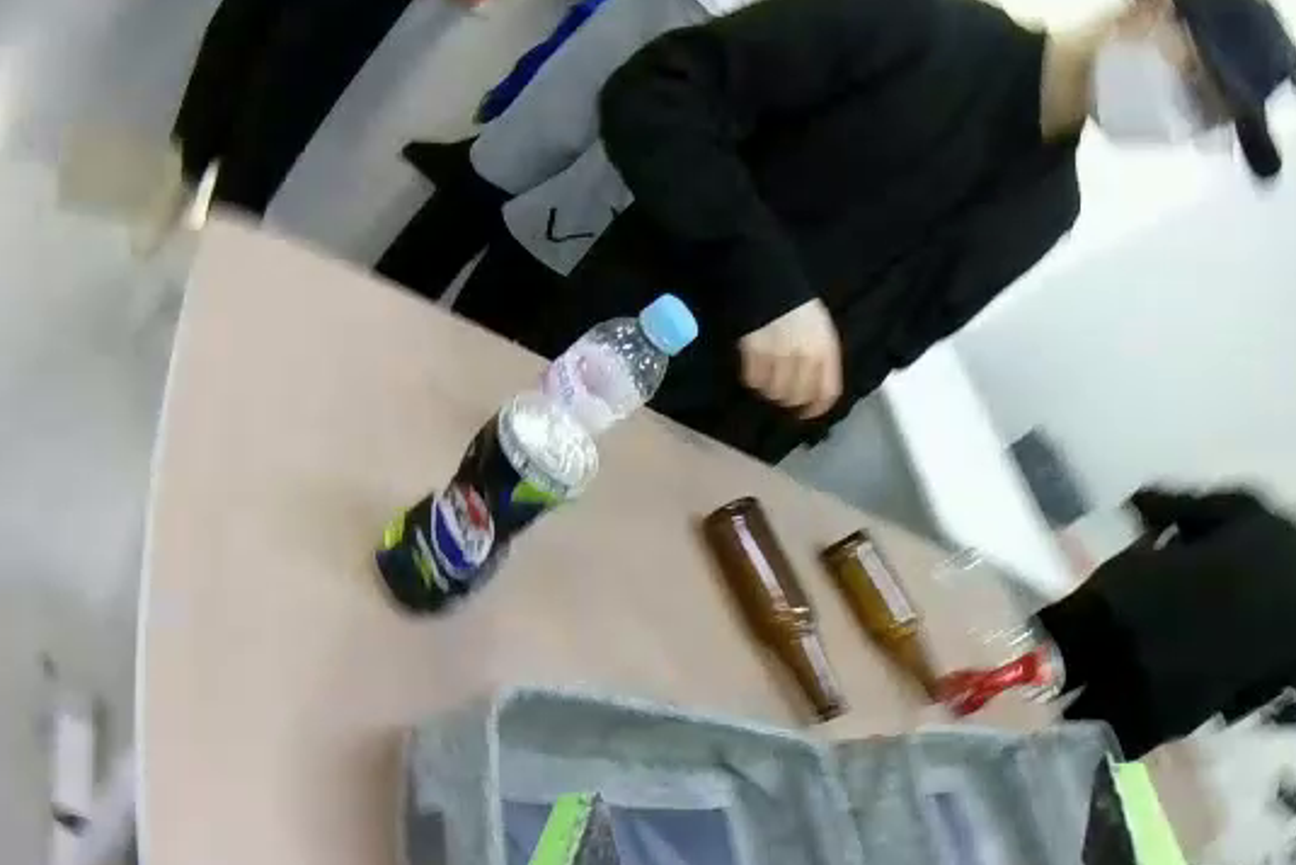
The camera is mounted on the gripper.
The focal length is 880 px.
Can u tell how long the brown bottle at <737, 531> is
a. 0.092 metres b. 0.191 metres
b

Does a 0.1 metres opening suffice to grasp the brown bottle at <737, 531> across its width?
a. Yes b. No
a

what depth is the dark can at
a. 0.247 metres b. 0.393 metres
b

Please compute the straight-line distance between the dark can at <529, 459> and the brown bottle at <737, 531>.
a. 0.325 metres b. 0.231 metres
a

